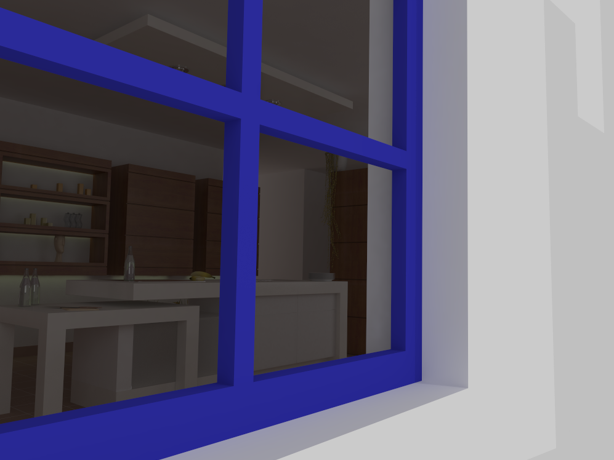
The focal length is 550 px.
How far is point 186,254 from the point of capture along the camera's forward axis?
6.42m

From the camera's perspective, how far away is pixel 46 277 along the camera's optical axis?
18.1 ft

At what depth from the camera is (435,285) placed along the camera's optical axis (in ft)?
3.09

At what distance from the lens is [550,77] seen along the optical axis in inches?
51.3

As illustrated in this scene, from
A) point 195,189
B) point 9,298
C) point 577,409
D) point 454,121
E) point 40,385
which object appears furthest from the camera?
point 195,189

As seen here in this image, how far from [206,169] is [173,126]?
39.8 inches

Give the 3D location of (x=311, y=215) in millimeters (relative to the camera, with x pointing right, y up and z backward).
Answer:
(80, 233, -8809)

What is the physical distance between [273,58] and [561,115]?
3092mm

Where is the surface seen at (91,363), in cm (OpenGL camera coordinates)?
(-136, -84, -346)

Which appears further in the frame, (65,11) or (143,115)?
(143,115)

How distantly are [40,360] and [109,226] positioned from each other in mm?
3329

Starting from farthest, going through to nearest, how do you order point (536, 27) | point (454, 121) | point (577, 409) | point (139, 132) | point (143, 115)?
point (139, 132)
point (143, 115)
point (577, 409)
point (536, 27)
point (454, 121)

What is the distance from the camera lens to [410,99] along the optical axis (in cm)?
95

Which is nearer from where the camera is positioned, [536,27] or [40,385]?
[536,27]

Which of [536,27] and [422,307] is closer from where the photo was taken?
[422,307]

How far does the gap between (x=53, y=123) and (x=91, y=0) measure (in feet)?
8.84

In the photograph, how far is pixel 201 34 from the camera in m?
3.75

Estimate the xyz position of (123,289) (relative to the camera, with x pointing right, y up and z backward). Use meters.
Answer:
(-1.10, -0.36, -3.28)

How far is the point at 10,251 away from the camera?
17.1 ft

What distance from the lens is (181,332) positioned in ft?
11.7

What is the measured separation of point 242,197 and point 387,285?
1.49 ft

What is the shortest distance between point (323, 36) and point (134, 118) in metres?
2.96

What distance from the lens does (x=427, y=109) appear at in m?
0.97
